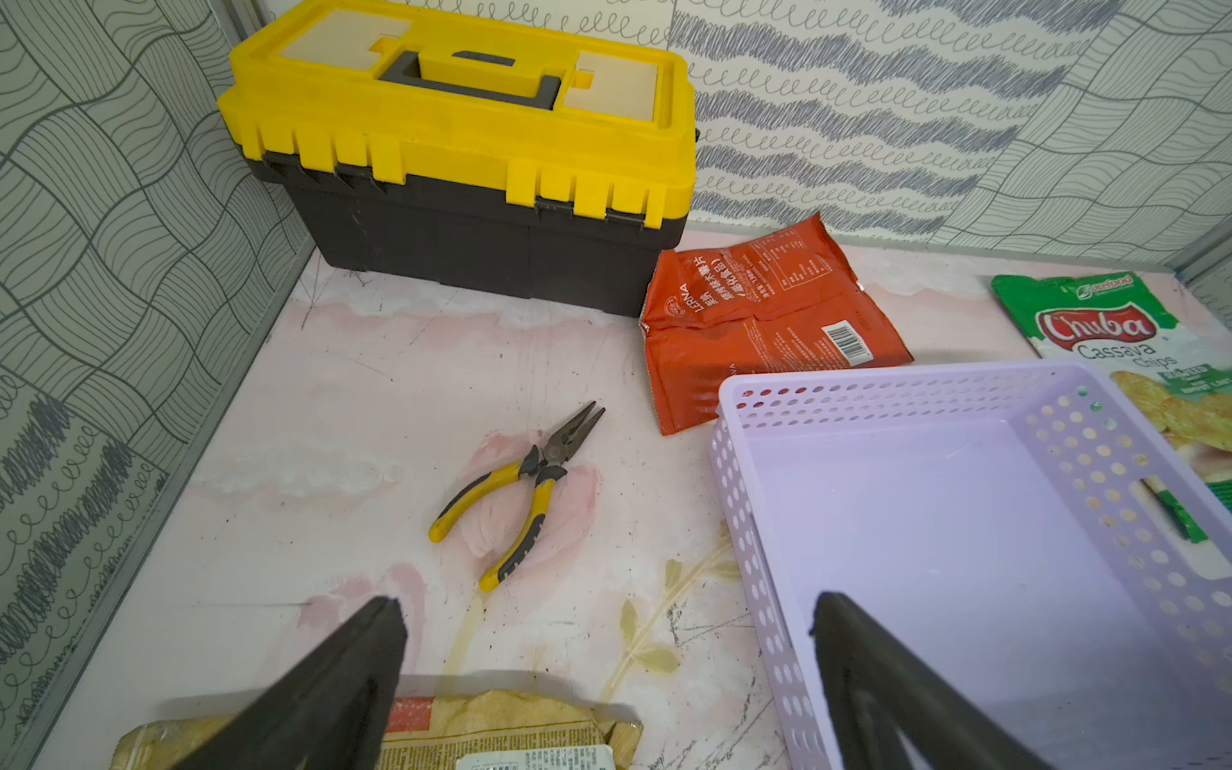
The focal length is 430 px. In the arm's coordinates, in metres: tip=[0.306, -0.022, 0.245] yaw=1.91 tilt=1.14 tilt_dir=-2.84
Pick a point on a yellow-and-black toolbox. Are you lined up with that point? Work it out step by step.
Yellow-and-black toolbox: pixel (477, 153)
Spot straight below the gripper: (581, 698)
Gap right in the image ≈ -0.089 m
Gap up in the image ≈ 0.293 m
Image right, in the arm's axes = (cos(yaw), sin(yaw)) = (cos(1.91), sin(1.91)) = (-0.333, 0.943)
Image up, in the arm's axes = (-sin(yaw), cos(yaw)) = (-0.943, -0.333)
Move = gap right × image right + gap up × image up = -0.089 × (-0.333, 0.943) + 0.293 × (-0.943, -0.333) = (-0.247, -0.181) m
New position = tip + move = (0.306, -0.022) + (-0.247, -0.181) = (0.059, -0.203) m
Length of the move = √((-0.247)² + (-0.181)²) = 0.306 m
Lined up (within 0.02 m)? 0.306 ≥ 0.02, so no
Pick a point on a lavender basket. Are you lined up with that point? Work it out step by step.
Lavender basket: pixel (947, 493)
Spot straight below the gripper: (581, 698)
Gap right in the image ≈ 0.310 m
Gap up in the image ≈ 0.134 m
Image right, in the arm's axes = (cos(yaw), sin(yaw)) = (cos(1.91), sin(1.91)) = (-0.333, 0.943)
Image up, in the arm's axes = (-sin(yaw), cos(yaw)) = (-0.943, -0.333)
Move = gap right × image right + gap up × image up = 0.310 × (-0.333, 0.943) + 0.134 × (-0.943, -0.333) = (-0.230, 0.248) m
New position = tip + move = (0.306, -0.022) + (-0.230, 0.248) = (0.076, 0.226) m
Length of the move = √((-0.230)² + 0.248²) = 0.338 m
Lined up (within 0.02 m)? 0.338 ≥ 0.02, so no
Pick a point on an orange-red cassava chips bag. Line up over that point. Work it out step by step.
Orange-red cassava chips bag: pixel (759, 306)
Spot straight below the gripper: (581, 698)
Gap right in the image ≈ 0.178 m
Gap up in the image ≈ 0.317 m
Image right, in the arm's axes = (cos(yaw), sin(yaw)) = (cos(1.91), sin(1.91)) = (-0.333, 0.943)
Image up, in the arm's axes = (-sin(yaw), cos(yaw)) = (-0.943, -0.333)
Move = gap right × image right + gap up × image up = 0.178 × (-0.333, 0.943) + 0.317 × (-0.943, -0.333) = (-0.358, 0.062) m
New position = tip + move = (0.306, -0.022) + (-0.358, 0.062) = (-0.052, 0.040) m
Length of the move = √((-0.358)² + 0.062²) = 0.363 m
Already lined up (within 0.02 m)? 0.363 ≥ 0.02, so no
